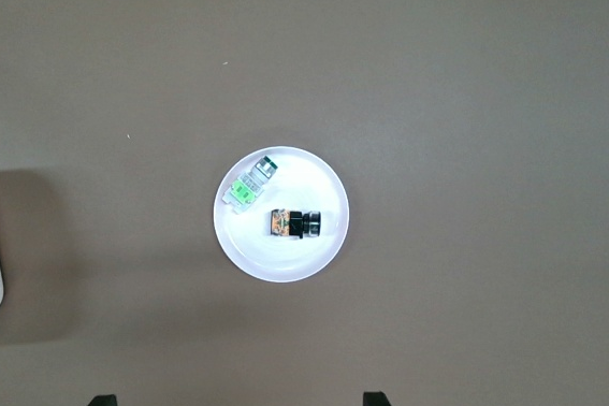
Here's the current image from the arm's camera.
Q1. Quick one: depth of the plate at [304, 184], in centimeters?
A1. Maybe 57 centimeters.

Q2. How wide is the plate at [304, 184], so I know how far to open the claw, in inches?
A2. About 7 inches, judging by the image.

